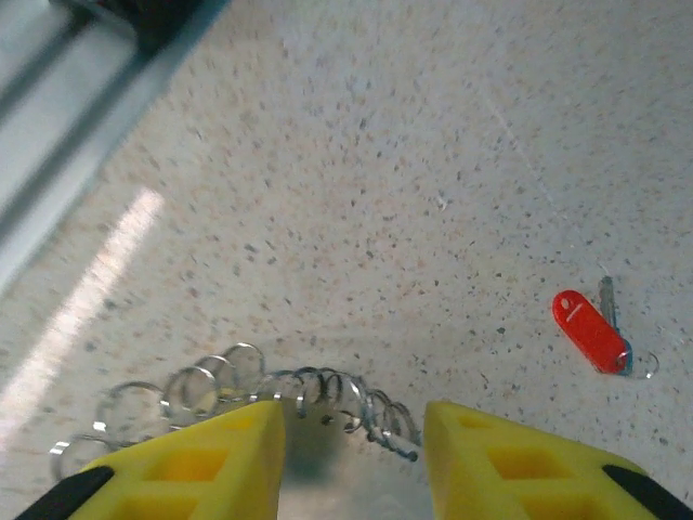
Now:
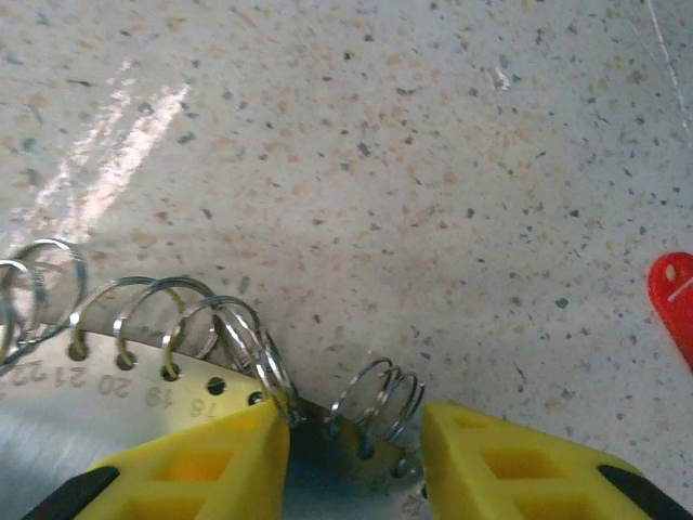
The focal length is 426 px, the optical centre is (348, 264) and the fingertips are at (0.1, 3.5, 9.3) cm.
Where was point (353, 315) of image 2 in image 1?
[377, 352]
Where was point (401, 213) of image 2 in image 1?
[396, 288]
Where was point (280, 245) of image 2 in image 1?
[331, 315]
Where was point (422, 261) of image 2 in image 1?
[413, 314]
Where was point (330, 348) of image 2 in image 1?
[367, 373]
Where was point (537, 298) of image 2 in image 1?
[485, 329]
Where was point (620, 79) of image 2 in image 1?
[511, 193]
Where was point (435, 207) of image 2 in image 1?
[415, 281]
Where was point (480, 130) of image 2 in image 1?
[434, 234]
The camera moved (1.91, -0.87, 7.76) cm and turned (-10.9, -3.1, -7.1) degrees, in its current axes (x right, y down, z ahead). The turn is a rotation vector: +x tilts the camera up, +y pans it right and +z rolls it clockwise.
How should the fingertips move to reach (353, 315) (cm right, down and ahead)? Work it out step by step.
Same point in image 1: (377, 352)
Lens distortion: small
Corrected for the turn = (377, 352) rotated by (10.9, 3.1, 7.1) degrees = (393, 274)
Parallax in y = 274 - 315 = -41 px
Pixels from centre = 274 - 264 = 10 px
Depth = (focal length * move down - pixels from centre * move ahead) / parallax = (426 * (-0.87) - 10 * 7.76) / (-41) = (-370.62 - 77.6) / (-41) = -448.22 / (-41) = 10.9 cm
Right of the camera = (x - centre x) * depth / focal length = (353 - 348) * 10.9 / 426 = 0.1 cm
Down from the camera = (y - centre y) * depth / focal length = (315 - 264) * 10.9 / 426 = 1.3 cm
Offset = (right, down, depth) - fingertips = (0.1, 1.3, 10.9) - (0.1, 3.5, 9.3) = (0.0, -2.2, 1.6) cm
Would the fingertips close on that exact spot? no
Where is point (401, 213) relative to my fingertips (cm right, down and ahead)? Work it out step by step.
Same point in image 1: (396, 288)
Lens distortion: small
Corrected for the turn = (396, 288) rotated by (10.9, 3.1, 7.1) degrees = (422, 214)
Parallax in x = 422 - 401 = 21 px
Pixels from centre = 422 - 348 = 74 px
Depth = (focal length * move right - pixels from centre * move ahead) / parallax = (426 * 1.91 - 74 * 7.76) / 21 = (813.66 - 574.24) / 21 = 239.42 / 21 = 11.4 cm
Right of the camera = (x - centre x) * depth / focal length = (401 - 348) * 11.4 / 426 = 1.4 cm
Down from the camera = (y - centre y) * depth / focal length = (213 - 264) * 11.4 / 426 = -1.4 cm
Offset = (right, down, depth) - fingertips = (1.4, -1.4, 11.4) - (0.1, 3.5, 9.3) = (1.3, -4.9, 2.1) cm
Would the fingertips close on that exact spot? no
